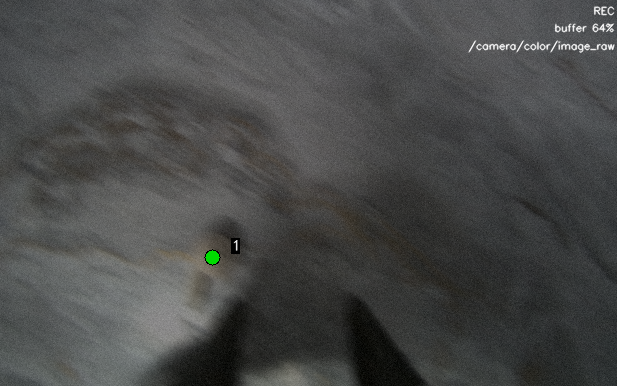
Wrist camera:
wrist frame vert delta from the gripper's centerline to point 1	up: 1.9 cm
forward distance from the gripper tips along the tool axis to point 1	1.1 cm
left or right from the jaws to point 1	left
